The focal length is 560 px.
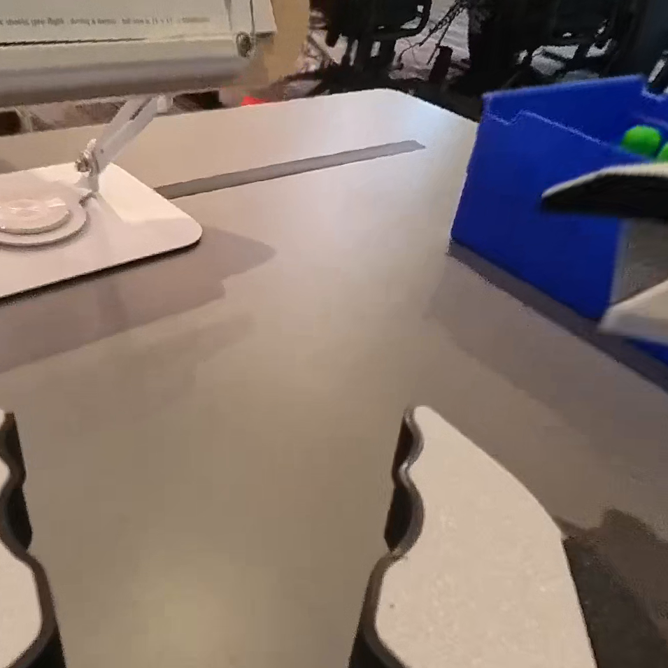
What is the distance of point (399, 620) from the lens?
7.1 cm

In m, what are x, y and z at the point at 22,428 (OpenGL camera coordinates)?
(-0.153, -0.045, -0.251)

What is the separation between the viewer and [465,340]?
400 mm

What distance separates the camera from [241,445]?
0.905ft

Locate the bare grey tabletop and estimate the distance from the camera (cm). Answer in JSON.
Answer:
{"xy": [197, 355], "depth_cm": 32.7}

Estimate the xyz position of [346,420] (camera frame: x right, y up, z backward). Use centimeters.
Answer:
(0.5, -4.8, -31.0)

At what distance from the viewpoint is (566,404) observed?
366 millimetres

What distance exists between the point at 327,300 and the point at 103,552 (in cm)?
24.2

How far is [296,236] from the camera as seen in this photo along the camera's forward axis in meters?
0.476

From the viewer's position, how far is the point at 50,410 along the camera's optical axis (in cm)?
26.4

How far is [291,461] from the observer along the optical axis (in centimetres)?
27.6

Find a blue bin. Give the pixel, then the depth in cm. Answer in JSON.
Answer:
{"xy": [561, 210], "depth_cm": 24.0}

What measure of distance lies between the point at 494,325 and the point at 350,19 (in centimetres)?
296.0

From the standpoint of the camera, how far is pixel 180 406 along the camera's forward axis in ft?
0.949

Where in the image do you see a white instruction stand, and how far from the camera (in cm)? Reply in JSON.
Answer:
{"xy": [19, 239], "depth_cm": 37.1}
